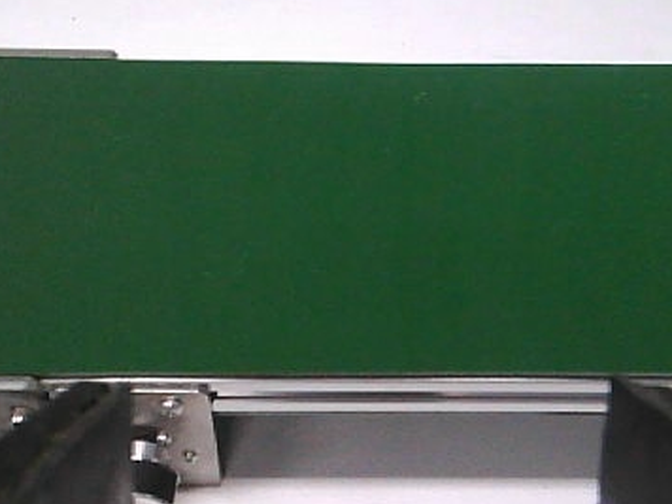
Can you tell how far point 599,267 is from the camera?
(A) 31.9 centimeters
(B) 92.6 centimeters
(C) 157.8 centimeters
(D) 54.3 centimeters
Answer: (A)
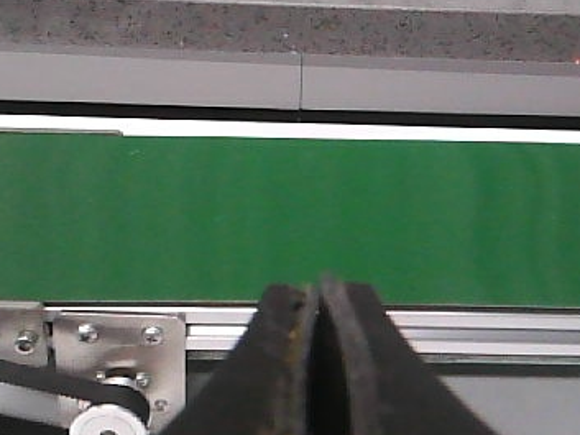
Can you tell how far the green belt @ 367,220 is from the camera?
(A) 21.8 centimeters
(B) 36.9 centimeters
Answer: (B)
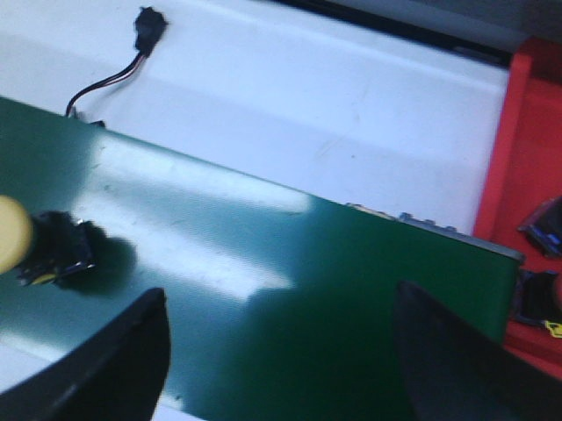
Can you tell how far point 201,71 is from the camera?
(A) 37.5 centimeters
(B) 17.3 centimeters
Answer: (A)
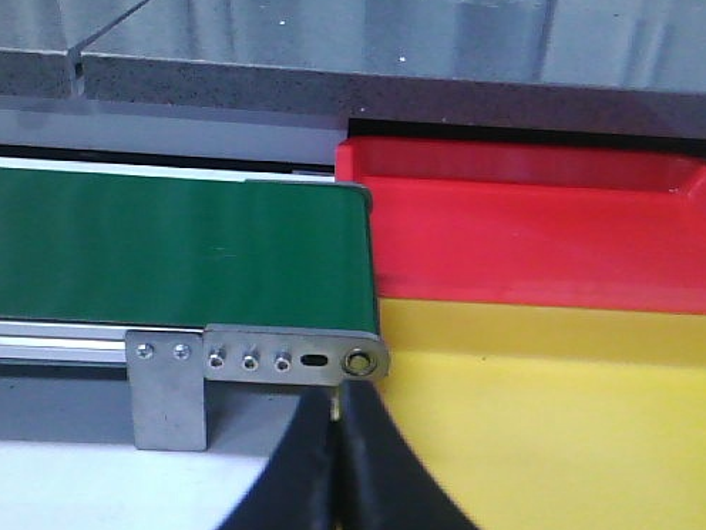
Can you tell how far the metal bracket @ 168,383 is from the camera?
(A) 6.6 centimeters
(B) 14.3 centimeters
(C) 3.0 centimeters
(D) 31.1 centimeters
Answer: (D)
